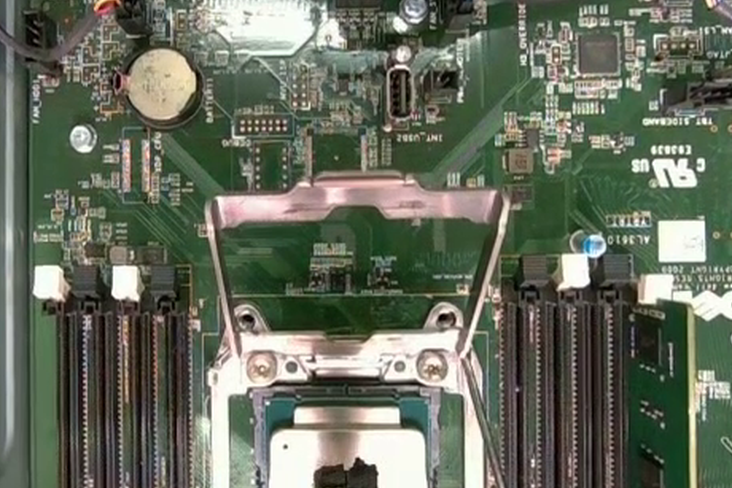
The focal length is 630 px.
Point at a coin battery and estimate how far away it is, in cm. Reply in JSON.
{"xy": [159, 86], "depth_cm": 17.4}
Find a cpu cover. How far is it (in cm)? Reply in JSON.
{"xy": [354, 202], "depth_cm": 12.6}
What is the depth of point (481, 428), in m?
0.17
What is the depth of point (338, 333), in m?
0.18
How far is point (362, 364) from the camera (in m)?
0.17
